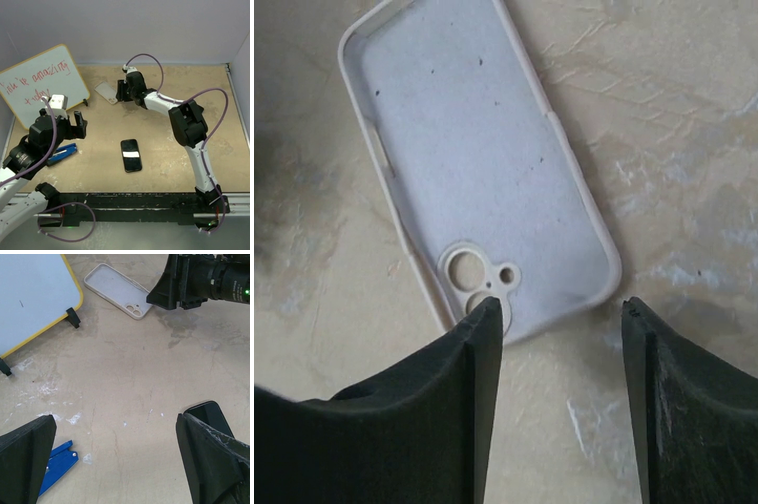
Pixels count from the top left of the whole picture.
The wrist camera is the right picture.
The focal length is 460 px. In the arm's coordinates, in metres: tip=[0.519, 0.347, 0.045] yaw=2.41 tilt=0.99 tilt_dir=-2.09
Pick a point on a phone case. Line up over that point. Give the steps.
Phone case: pixel (476, 158)
Spot straight below the gripper: (582, 303)
Error right in the picture ≈ -0.044 m
Error up in the picture ≈ 0.060 m
Picture right, in the arm's axes = (cos(yaw), sin(yaw)) = (cos(2.41), sin(2.41)) = (-0.744, 0.668)
Picture up, in the arm's axes = (-sin(yaw), cos(yaw)) = (-0.668, -0.744)
Move = error right × picture right + error up × picture up = -0.044 × (-0.744, 0.668) + 0.060 × (-0.668, -0.744) = (-0.007, -0.074) m
Target = tip + move = (0.519, 0.347) + (-0.007, -0.074) = (0.512, 0.273) m
Distance to move = √((-0.007)² + (-0.074)²) = 0.074 m
Lined up before moving (within 0.02 m)? 0.074 ≥ 0.02, so no
